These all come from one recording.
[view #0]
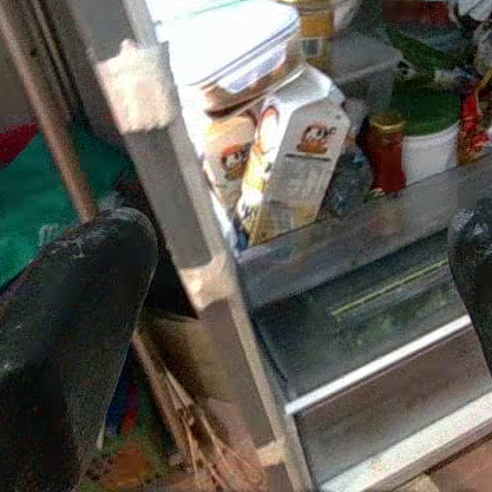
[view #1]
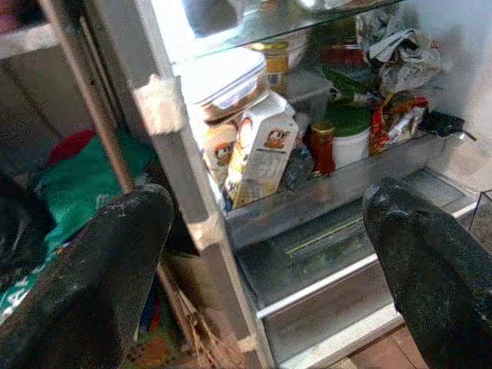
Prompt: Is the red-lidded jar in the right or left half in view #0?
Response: right

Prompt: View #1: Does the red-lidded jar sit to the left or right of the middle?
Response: right

